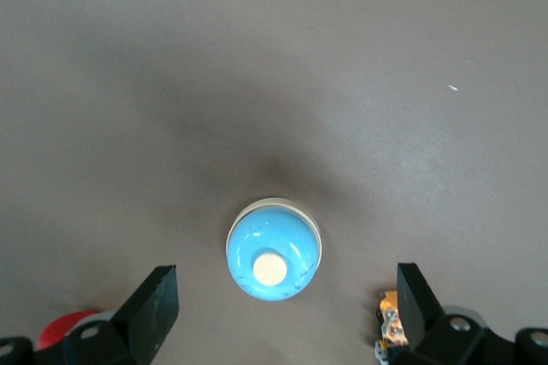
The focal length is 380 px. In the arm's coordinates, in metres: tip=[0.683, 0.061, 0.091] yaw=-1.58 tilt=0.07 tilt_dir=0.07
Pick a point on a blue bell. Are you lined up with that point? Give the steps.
Blue bell: pixel (273, 249)
Spot straight below the gripper: (293, 226)
Gap right in the image ≈ -0.012 m
Gap up in the image ≈ -0.012 m
Image right, in the arm's axes = (cos(yaw), sin(yaw)) = (cos(-1.58), sin(-1.58)) = (-0.009, -1.000)
Image up, in the arm's axes = (-sin(yaw), cos(yaw)) = (1.000, -0.009)
Move = gap right × image right + gap up × image up = -0.012 × (-0.009, -1.000) + (-0.012) × (1.000, -0.009) = (-0.012, 0.012) m
Target = tip + move = (0.683, 0.061) + (-0.012, 0.012) = (0.671, 0.073) m
Distance to move = √((-0.012)² + 0.012²) = 0.017 m
Lined up (within 0.02 m)? 0.017 < 0.02, so yes
